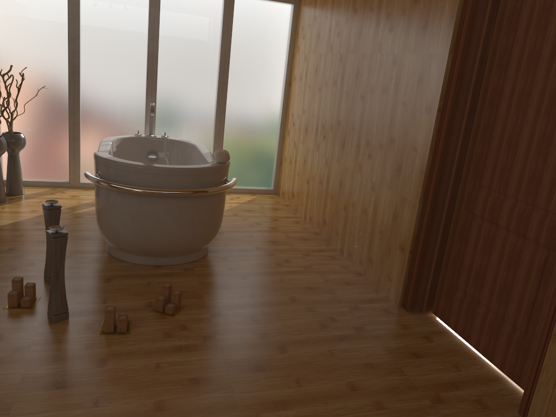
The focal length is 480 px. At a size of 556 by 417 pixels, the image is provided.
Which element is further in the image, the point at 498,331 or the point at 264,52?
the point at 264,52

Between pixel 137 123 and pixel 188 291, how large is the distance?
2.44 metres

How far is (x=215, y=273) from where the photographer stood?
3.12 meters

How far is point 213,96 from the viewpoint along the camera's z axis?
4.84m

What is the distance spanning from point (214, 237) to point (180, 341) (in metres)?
1.06

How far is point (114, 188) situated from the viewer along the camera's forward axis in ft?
9.16

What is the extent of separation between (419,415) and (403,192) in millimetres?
1349

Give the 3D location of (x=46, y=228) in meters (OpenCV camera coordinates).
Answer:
(-1.29, 0.11, 2.69)

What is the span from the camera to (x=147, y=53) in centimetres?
452

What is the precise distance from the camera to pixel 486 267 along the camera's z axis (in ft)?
8.10

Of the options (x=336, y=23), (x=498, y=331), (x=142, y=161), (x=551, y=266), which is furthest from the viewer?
(x=142, y=161)

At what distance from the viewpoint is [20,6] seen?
4.15 m

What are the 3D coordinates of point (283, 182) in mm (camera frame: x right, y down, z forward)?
(61, -274, 5113)

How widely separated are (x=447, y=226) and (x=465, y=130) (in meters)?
0.55

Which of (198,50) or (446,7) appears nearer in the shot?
(446,7)

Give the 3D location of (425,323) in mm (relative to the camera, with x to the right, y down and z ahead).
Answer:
(856, 667, 2784)

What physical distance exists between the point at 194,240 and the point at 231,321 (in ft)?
2.34

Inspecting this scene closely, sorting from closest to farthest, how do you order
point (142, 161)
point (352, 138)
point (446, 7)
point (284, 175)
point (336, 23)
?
point (446, 7) → point (352, 138) → point (336, 23) → point (142, 161) → point (284, 175)

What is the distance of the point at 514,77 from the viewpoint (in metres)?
2.32

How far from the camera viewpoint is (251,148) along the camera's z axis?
201 inches

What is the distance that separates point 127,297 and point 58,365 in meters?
0.67

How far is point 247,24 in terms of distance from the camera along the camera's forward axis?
4736mm

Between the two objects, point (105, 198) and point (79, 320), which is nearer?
point (79, 320)
